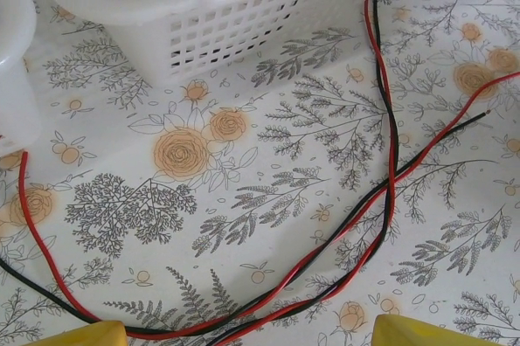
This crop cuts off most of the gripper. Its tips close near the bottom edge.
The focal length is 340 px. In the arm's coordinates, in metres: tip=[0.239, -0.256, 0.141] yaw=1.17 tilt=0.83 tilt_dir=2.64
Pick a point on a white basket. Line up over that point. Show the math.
White basket: at (0, 118)
Where the gripper would land: (228, 340)
Error right in the image: about -0.124 m
Error up in the image: about 0.110 m
Image right, in the arm's axes = (cos(yaw), sin(yaw)) = (cos(1.17), sin(1.17)) = (0.390, 0.921)
Image up, in the arm's axes = (-sin(yaw), cos(yaw)) = (-0.921, 0.390)
Move = error right * image right + error up * image up = -0.124 * (0.390, 0.921) + 0.110 * (-0.921, 0.390) = (-0.150, -0.071) m
New position = tip + move = (0.239, -0.256) + (-0.150, -0.071) = (0.089, -0.327) m
Length of the move = sqrt((-0.150)^2 + (-0.071)^2) = 0.166 m
Already lined up (within 0.02 m)? 0.166 >= 0.02, so no
